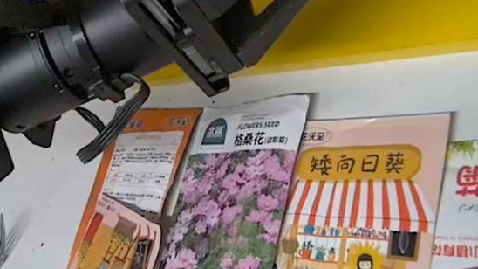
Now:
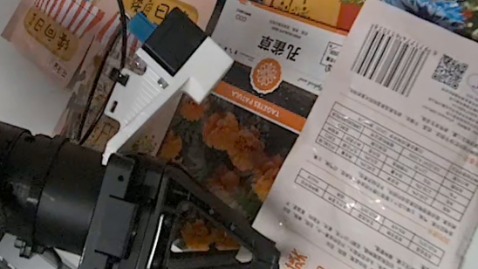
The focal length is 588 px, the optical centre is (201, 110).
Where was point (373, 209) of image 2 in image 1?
out of view
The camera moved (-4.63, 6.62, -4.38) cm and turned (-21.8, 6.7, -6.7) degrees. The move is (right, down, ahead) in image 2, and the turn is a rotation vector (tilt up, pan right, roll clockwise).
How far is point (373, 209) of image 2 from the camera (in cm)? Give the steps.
Match in image 1: out of view, so can't triangulate
Depth ≈ 35.9 cm
